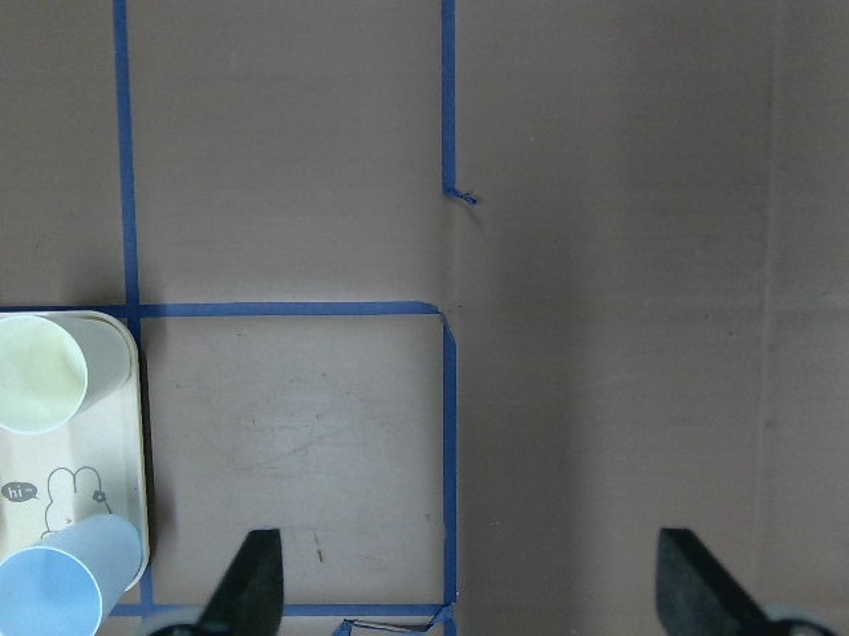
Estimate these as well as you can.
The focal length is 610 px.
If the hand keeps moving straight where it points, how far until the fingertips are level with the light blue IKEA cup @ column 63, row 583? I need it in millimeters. Approximately 275mm.
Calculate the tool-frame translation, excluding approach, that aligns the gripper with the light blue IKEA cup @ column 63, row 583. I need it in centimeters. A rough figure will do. 28cm left / 17cm down.
